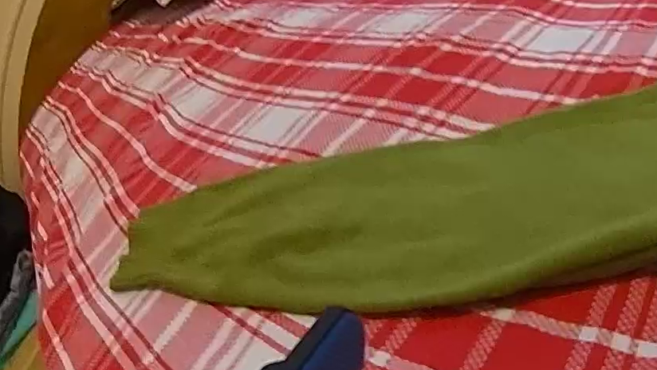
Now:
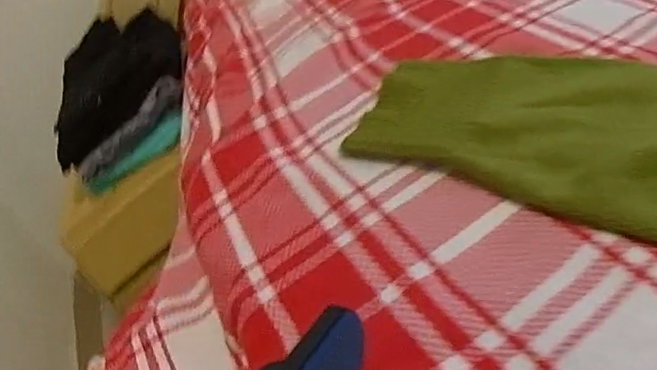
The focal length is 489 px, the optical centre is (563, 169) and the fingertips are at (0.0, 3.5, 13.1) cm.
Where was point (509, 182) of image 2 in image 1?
[190, 287]
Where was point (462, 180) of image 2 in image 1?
[168, 292]
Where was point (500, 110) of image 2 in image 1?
[190, 234]
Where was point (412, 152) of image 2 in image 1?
[142, 280]
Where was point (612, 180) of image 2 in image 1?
[241, 270]
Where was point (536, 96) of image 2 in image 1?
[212, 216]
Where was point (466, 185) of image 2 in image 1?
[170, 295]
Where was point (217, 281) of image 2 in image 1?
out of view
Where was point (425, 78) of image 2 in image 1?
[152, 219]
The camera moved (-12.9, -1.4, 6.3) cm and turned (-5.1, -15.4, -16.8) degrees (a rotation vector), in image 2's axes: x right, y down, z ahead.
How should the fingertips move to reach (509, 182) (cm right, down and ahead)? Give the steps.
In image 1: (190, 287)
Lens distortion: too large to triangulate
Estimated depth ≈ 19.2 cm
Right of the camera = (x − centre x) × depth ÷ focal length = (509 − 563) × 19.2 ÷ 489 = -2.1 cm
Down from the camera = (y − centre y) × depth ÷ focal length = (182 − 169) × 19.2 ÷ 489 = 0.5 cm
From the fingertips = (right, down, depth) − fingertips = (-2.1, 0.5, 19.2) − (0.0, 3.5, 13.1) = (-2.1, -3.0, 6.1) cm
Between the fingers? no
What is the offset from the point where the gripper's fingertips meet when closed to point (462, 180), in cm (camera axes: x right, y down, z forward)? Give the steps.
In image 1: (168, 292)
Lens distortion: too large to triangulate
Estimated depth ≈ 20.0 cm
Right of the camera = (x − centre x) × depth ÷ focal length = (462 − 563) × 20.0 ÷ 489 = -4.1 cm
Down from the camera = (y − centre y) × depth ÷ focal length = (180 − 169) × 20.0 ÷ 489 = 0.4 cm
From the fingertips = (right, down, depth) − fingertips = (-4.1, 0.4, 20.0) − (0.0, 3.5, 13.1) = (-4.1, -3.1, 6.9) cm
Between the fingers? no
